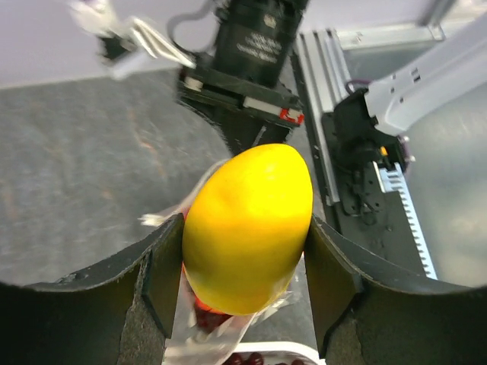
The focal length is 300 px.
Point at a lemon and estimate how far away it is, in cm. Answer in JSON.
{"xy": [249, 217], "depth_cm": 11.5}
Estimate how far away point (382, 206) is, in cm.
48.9
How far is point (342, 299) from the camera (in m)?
0.090
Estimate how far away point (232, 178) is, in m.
0.123
